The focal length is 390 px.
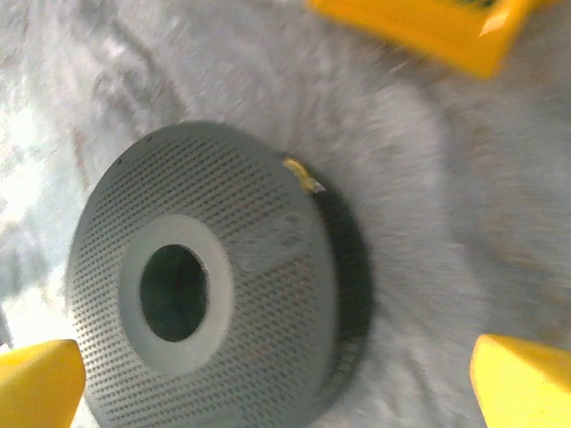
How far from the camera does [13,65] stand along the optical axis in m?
0.473

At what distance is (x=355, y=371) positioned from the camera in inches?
9.27

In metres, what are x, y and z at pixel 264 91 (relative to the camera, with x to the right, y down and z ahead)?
(-0.016, -0.091, 0.288)

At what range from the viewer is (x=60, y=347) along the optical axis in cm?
8.5

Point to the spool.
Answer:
(202,317)

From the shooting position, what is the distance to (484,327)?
8.10 inches

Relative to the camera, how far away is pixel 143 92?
1.155ft

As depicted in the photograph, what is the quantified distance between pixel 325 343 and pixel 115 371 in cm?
14.0

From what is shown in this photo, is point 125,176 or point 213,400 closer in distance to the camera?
point 213,400

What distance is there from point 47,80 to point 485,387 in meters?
0.502

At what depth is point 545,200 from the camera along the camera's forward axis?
0.199m

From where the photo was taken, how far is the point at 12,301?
1.369ft

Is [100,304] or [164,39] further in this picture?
[164,39]

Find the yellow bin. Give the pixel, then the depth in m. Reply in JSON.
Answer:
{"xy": [424, 11], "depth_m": 0.196}

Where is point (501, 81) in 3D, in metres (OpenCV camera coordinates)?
(0.117, -0.072, 0.214)

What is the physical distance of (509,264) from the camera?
8.03 inches

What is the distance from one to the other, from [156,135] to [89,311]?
12.3cm

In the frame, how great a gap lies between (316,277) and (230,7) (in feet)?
0.802

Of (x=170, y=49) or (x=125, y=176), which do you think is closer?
(x=125, y=176)
